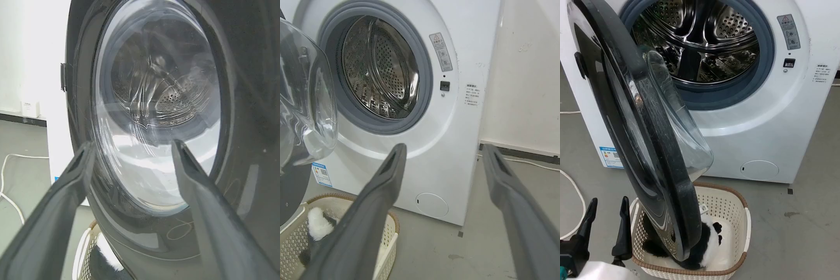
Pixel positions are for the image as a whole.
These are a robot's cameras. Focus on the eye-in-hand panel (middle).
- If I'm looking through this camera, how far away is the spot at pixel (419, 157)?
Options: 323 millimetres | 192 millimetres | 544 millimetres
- 544 millimetres
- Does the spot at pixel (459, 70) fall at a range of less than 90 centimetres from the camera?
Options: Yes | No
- Yes
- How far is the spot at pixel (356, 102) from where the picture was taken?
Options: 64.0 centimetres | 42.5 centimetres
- 64.0 centimetres
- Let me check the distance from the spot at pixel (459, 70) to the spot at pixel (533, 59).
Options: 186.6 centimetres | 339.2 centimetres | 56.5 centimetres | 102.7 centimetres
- 56.5 centimetres
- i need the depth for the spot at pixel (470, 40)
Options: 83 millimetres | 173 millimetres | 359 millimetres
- 359 millimetres
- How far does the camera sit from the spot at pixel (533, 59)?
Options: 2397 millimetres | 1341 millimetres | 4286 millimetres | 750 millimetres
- 750 millimetres
